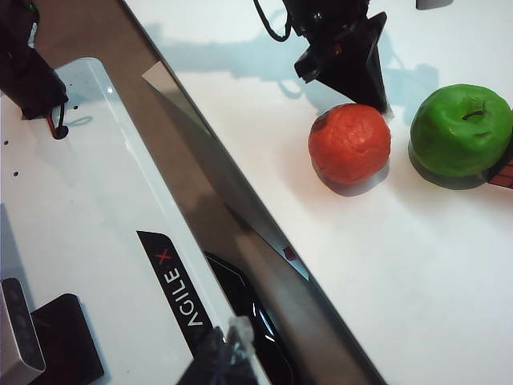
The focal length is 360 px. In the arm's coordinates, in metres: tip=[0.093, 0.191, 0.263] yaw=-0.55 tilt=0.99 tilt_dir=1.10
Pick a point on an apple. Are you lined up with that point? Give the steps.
Apple: pixel (462, 126)
Where the gripper would land if lowered vertically: (302, 361)
Error right in the image ≈ 0.151 m
Error up in the image ≈ 0.171 m
Image right, in the arm's axes = (cos(yaw), sin(yaw)) = (cos(-0.55), sin(-0.55)) = (0.853, -0.523)
Image up, in the arm's axes = (-sin(yaw), cos(yaw)) = (0.523, 0.853)
Move = error right × image right + error up × image up = 0.151 × (0.853, -0.523) + 0.171 × (0.523, 0.853) = (0.218, 0.067) m
Target = tip + move = (0.093, 0.191) + (0.218, 0.067) = (0.311, 0.258) m
Distance to move = √(0.218² + 0.067²) = 0.228 m
Lined up (within 0.02 m)? 0.228 ≥ 0.02, so no
